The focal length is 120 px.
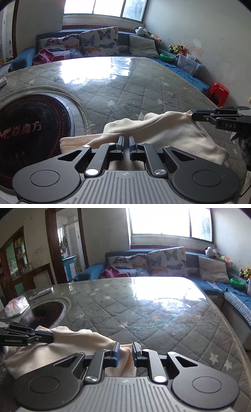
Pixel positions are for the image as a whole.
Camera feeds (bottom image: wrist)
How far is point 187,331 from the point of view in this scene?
0.222 metres

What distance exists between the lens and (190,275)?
5.113 ft

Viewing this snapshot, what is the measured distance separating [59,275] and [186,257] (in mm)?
2527

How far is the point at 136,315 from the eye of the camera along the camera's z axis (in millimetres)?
286

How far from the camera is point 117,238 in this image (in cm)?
161.5

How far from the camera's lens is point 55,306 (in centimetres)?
38.5

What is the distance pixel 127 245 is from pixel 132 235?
2.249 feet

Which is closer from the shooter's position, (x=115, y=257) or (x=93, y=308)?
(x=93, y=308)

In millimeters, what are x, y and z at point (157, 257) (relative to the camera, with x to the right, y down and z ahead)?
(472, -894, 1523)

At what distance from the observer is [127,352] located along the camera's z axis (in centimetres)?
17.1

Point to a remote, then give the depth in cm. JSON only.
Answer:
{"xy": [41, 293], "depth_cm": 50.4}

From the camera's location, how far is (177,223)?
1.764m

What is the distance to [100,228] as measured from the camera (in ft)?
4.939

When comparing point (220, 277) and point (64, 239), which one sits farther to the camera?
point (64, 239)

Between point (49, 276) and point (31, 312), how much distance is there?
7.438 ft

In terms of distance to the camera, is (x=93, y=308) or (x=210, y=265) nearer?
(x=93, y=308)

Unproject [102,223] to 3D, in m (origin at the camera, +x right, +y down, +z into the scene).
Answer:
(-0.392, -1.567, 1.457)

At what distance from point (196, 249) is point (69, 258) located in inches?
124.83

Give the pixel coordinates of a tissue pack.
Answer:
[16,305]

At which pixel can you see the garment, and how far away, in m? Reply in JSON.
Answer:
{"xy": [70, 339], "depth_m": 0.199}
